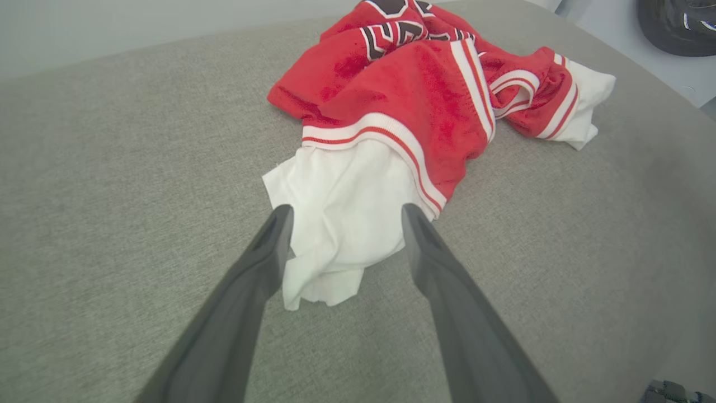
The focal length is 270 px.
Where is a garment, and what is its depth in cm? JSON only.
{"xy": [404, 84], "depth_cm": 17.4}
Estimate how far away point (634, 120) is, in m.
0.31
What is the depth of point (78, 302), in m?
0.14
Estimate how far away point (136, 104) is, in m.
0.23
